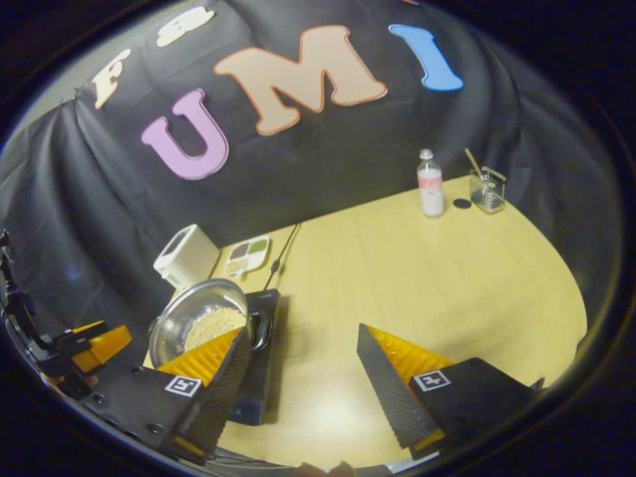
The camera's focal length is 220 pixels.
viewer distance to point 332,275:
48.1 cm
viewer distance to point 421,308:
33.2 cm
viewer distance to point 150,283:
68.2 cm
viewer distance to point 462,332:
25.8 cm
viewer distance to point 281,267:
56.6 cm
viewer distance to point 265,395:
24.2 cm
